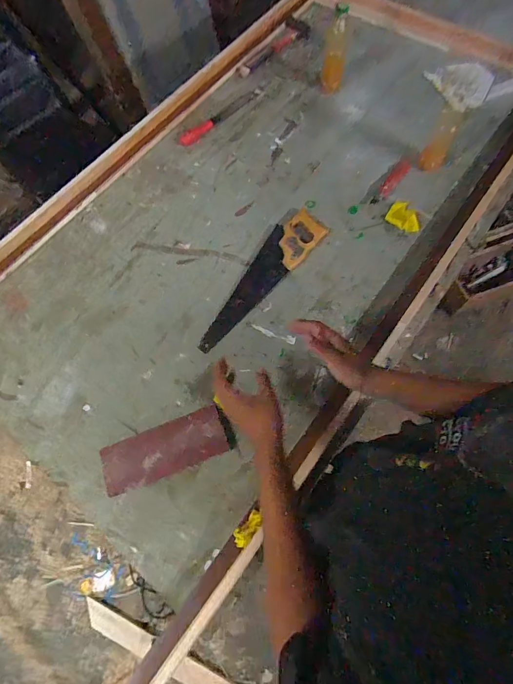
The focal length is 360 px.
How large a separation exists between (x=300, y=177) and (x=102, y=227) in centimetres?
53.8

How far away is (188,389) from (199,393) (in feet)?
0.094

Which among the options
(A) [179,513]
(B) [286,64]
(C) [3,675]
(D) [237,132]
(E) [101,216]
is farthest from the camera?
(C) [3,675]

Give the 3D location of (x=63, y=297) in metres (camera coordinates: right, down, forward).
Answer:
(-0.453, -0.103, 0.846)

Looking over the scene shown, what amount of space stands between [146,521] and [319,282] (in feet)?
1.971

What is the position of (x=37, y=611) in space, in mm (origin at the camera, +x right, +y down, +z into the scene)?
(-808, 995, 1334)

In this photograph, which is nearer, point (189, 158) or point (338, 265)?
point (338, 265)

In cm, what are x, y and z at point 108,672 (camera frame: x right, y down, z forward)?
(-52.6, 117.0, 127.9)

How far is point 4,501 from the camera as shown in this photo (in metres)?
1.509

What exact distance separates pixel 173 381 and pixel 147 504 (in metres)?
0.237

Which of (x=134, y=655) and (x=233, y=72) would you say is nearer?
(x=233, y=72)

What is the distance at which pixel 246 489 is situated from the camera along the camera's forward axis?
0.675m

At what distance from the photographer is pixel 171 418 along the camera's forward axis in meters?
0.716

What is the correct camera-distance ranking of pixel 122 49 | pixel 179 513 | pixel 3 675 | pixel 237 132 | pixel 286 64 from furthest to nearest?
pixel 122 49, pixel 3 675, pixel 286 64, pixel 237 132, pixel 179 513

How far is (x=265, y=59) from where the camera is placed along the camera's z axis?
3.775 feet

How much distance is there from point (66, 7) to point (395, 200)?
176.7cm

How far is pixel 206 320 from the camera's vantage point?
0.805 m

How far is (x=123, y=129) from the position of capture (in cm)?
242.6

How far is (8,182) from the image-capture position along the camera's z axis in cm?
186.4

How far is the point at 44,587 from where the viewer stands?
1360 mm

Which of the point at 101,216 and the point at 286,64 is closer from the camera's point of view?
the point at 101,216

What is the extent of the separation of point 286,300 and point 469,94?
1.941ft

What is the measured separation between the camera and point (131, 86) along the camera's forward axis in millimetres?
2010
